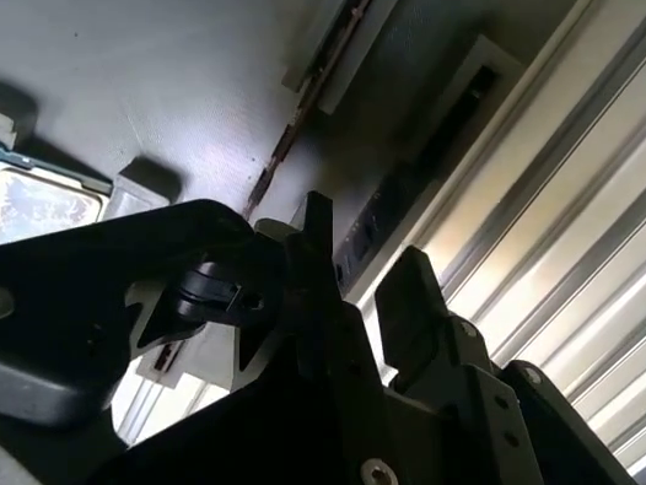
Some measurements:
Q1. Along the viewing direction, how far away is the spot at pixel [387, 410]? Answer in a sentence.
A1. Seen from the camera, the spot at pixel [387, 410] lies at a depth of 7.4 centimetres.

Q2. What's the range from the camera to the spot at pixel [394, 192]? Answer in a sentence.
A2. The distance between the camera and the spot at pixel [394, 192] comes out to 14.6 centimetres.

Q3. Identify the one closer to the camera: the spot at pixel [412, 37] or the spot at pixel [565, 167]. Answer in a sentence.
A3. Between the spot at pixel [412, 37] and the spot at pixel [565, 167], the one more in the foreground is the spot at pixel [412, 37].

Q4. Tell me the distance from the viewpoint to the spot at pixel [327, 237]. Answer in a sentence.
A4. Looking through the camera, the spot at pixel [327, 237] is about 12.3 centimetres away.

Q5. How far away from the viewer does the spot at pixel [498, 100] sit? Answer in a sentence.
A5. The distance between the camera and the spot at pixel [498, 100] comes out to 12.3 centimetres.

Q6. For this image, determine the depth of the spot at pixel [350, 12]. Answer in a sentence.
A6. Relative to the camera, the spot at pixel [350, 12] sits at a depth of 12.0 centimetres.

Q7. Can you estimate how far the spot at pixel [387, 410] is from the spot at pixel [498, 100]? Answer in a sentence.
A7. The spot at pixel [498, 100] and the spot at pixel [387, 410] are 8.6 centimetres apart.

Q8. In the actual world, the spot at pixel [327, 237] is how far from the spot at pixel [565, 167]? Answer in a sentence.
A8. Measured in 3D, the distance from the spot at pixel [327, 237] to the spot at pixel [565, 167] is 9.1 centimetres.

